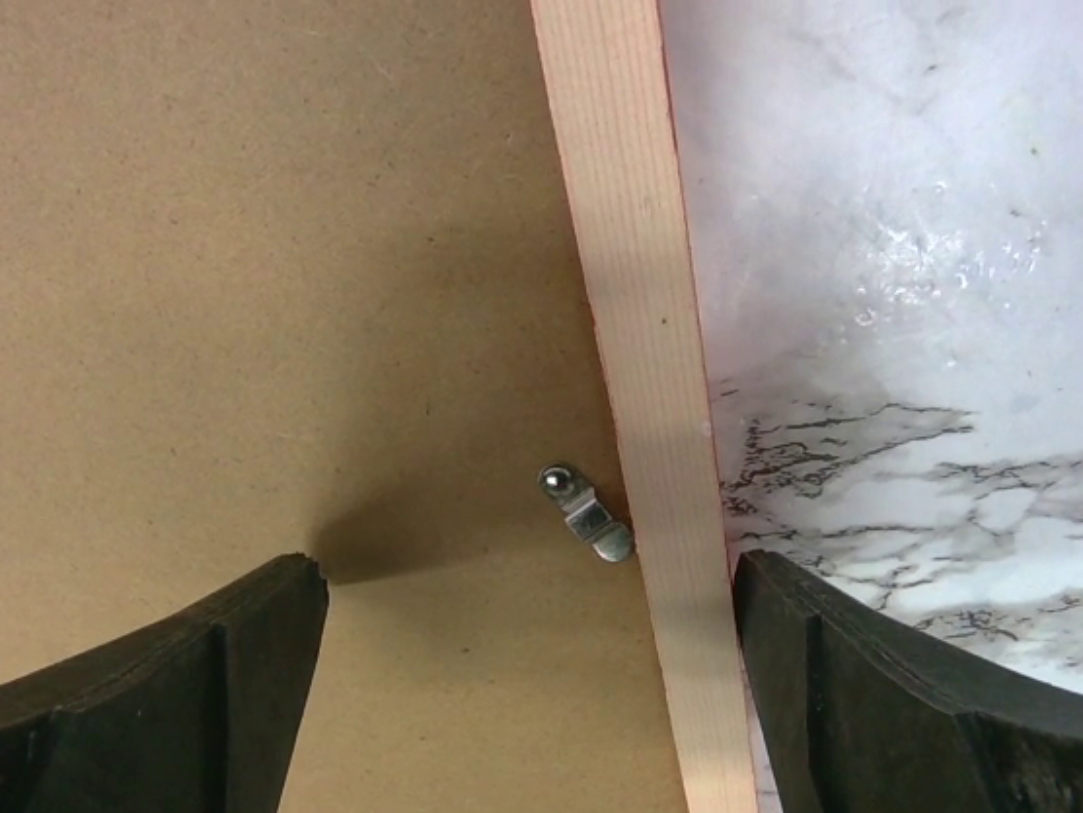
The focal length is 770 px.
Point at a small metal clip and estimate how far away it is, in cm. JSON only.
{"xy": [567, 488], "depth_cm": 14.5}
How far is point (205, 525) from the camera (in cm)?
15.7
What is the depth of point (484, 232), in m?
0.126
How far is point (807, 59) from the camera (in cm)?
11.1
